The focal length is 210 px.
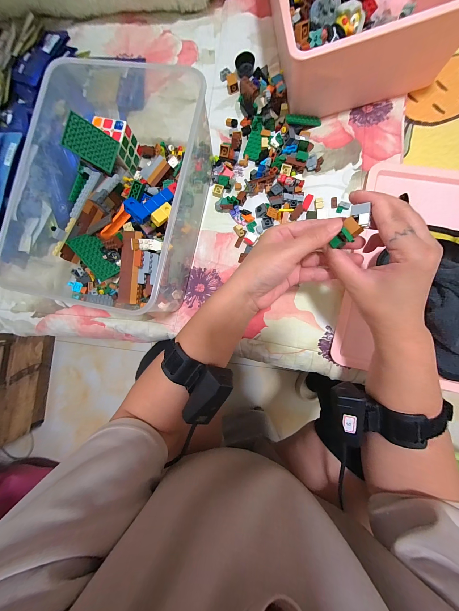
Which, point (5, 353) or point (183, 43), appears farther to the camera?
point (5, 353)

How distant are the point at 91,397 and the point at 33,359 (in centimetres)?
25.6

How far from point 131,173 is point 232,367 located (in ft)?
2.135

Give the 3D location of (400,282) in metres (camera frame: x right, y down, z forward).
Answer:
(0.152, -0.020, 0.191)

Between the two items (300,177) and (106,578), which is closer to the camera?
(106,578)

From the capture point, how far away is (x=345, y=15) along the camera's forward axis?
10.75 inches

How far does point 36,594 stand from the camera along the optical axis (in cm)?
12.2

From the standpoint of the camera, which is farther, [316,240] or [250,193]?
[250,193]

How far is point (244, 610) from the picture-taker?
15.3 centimetres

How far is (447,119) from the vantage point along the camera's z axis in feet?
1.074

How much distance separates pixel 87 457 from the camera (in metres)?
0.209

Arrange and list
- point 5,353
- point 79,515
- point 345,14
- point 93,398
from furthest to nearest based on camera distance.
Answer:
point 93,398
point 5,353
point 345,14
point 79,515

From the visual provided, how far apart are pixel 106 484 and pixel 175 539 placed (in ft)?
0.243

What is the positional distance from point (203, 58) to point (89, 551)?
2.190 ft

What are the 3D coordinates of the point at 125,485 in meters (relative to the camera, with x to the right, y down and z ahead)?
(-0.097, 0.168, 0.201)

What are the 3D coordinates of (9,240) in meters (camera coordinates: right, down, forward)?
(-0.374, -0.110, 0.365)

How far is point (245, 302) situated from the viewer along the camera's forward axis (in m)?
0.236

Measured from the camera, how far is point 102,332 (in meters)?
0.385

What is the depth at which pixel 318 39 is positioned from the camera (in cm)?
27.9

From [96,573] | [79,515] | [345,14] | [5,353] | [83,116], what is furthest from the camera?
[5,353]

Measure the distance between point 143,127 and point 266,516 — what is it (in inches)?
23.20

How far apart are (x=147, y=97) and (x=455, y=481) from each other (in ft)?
2.308

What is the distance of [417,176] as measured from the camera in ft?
1.061
